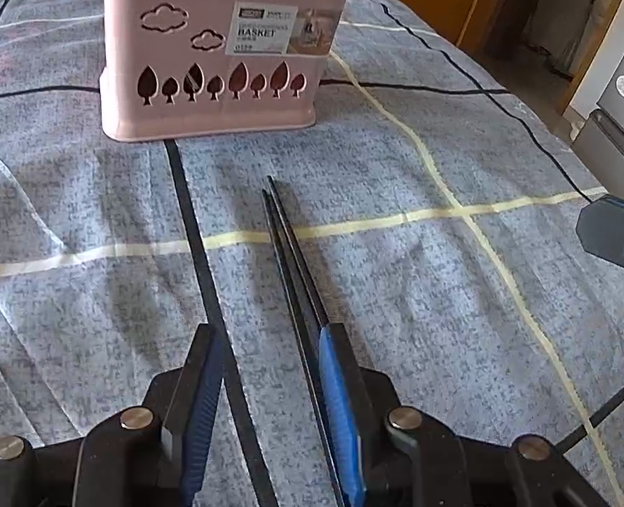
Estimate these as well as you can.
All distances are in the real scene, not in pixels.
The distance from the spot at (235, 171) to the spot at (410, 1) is 63 inches.
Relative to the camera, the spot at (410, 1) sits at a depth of 57 inches.
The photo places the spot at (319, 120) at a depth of 12 inches.
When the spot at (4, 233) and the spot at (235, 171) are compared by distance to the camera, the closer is the spot at (4, 233).
